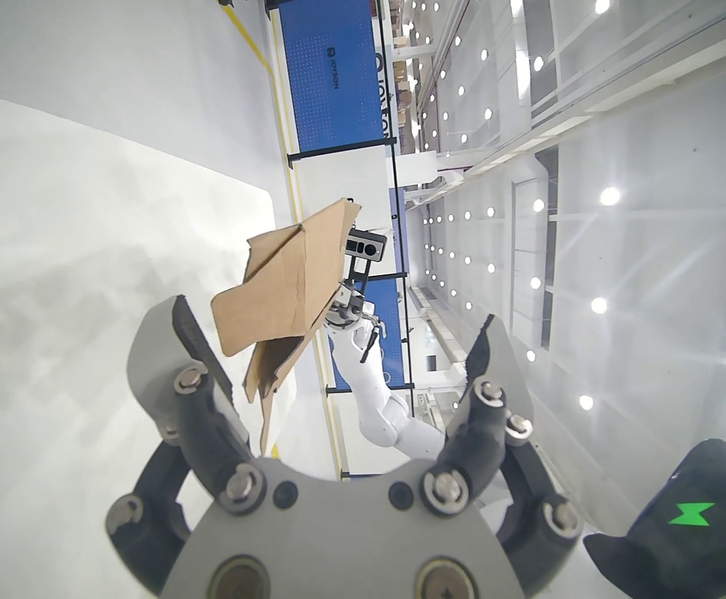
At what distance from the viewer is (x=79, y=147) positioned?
229 millimetres

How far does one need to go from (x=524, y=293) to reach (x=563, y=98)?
296.5 cm

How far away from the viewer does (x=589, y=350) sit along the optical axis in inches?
142.02

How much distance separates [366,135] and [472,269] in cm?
455.9

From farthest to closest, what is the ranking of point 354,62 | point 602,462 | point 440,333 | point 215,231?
point 440,333, point 602,462, point 354,62, point 215,231

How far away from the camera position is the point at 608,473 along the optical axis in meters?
3.32

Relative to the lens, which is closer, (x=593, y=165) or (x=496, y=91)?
(x=593, y=165)

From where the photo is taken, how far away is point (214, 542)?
0.05 meters

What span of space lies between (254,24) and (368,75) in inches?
45.68

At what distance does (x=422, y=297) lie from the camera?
721.3 cm

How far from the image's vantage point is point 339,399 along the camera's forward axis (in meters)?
3.50

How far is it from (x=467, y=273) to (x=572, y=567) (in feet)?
22.53

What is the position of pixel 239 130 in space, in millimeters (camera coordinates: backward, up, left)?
(-1877, 1231, 761)

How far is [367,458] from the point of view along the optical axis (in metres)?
3.56

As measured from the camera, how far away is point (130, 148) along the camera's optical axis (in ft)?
0.95

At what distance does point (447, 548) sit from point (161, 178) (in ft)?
1.43

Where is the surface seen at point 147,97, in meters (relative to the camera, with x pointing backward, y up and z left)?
(-1.054, 0.860, 0.832)

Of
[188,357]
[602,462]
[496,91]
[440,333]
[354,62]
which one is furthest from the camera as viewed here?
[440,333]

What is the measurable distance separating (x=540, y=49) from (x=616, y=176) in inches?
87.57

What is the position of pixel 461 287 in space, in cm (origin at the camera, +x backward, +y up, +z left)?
(-675.3, 41.0, -287.7)

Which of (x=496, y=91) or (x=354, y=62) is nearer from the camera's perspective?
(x=354, y=62)

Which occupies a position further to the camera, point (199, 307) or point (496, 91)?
point (496, 91)

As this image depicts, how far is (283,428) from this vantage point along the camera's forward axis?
2.16 m
